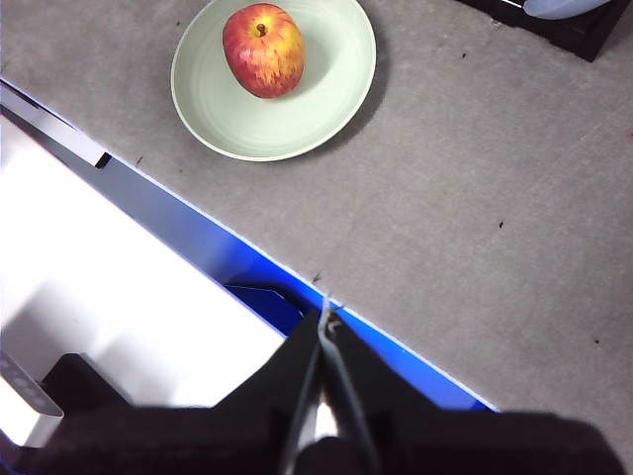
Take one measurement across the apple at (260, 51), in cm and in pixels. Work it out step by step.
Real size ~ 6.8 cm
Opposite edges: (227, 63), (301, 38)
Size in pixels = sqrt((301 - 227)**2 + (63 - 38)**2) = 78 px
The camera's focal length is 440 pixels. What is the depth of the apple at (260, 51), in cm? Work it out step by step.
Distance = focal length * real size / size in pixels = 440 * 6.8 / 78 = 38.4 cm
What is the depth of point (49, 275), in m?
0.429
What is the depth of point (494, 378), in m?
0.347
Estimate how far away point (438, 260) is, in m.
0.376
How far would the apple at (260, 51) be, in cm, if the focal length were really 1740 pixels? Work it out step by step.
Distance = focal length * real size / size in pixels = 1740 * 6.8 / 78 = 151.7 cm
